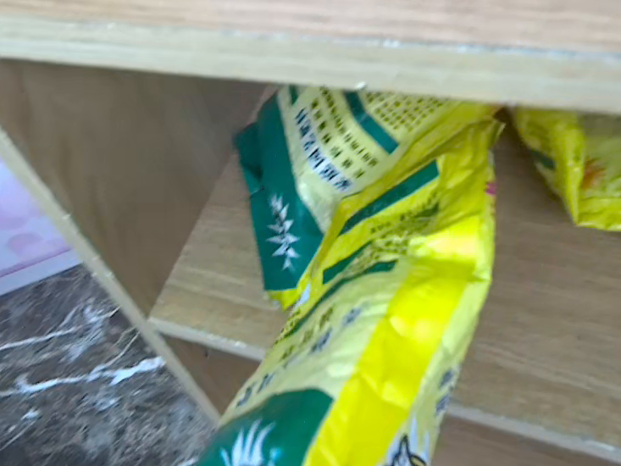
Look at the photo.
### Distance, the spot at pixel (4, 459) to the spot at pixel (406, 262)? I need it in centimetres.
42.1 cm

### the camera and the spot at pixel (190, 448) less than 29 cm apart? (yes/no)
No

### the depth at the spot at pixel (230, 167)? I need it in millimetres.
307 mm

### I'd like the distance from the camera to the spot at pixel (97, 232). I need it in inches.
8.7 in

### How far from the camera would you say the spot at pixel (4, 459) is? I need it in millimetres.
425 mm

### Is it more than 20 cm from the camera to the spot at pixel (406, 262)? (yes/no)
No

